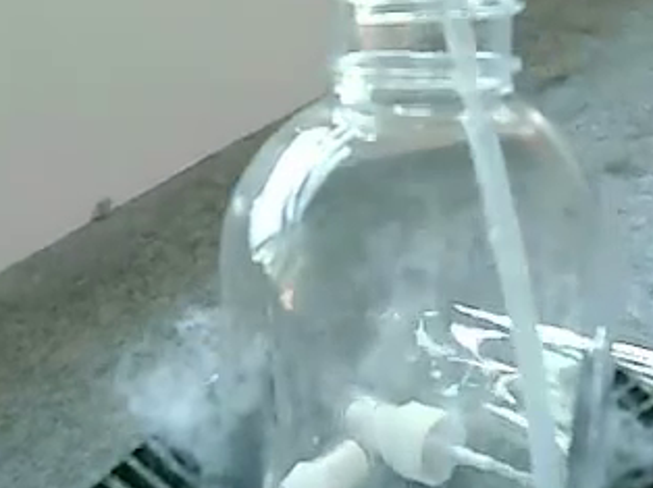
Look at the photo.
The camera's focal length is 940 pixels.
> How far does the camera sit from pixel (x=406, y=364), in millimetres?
That's 102 mm.
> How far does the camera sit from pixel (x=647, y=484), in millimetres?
That's 101 mm.
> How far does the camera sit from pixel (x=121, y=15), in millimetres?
That's 487 mm.
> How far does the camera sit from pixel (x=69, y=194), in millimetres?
That's 495 mm.
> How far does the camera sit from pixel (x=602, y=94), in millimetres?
That's 487 mm.
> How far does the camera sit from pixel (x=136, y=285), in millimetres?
That's 435 mm.
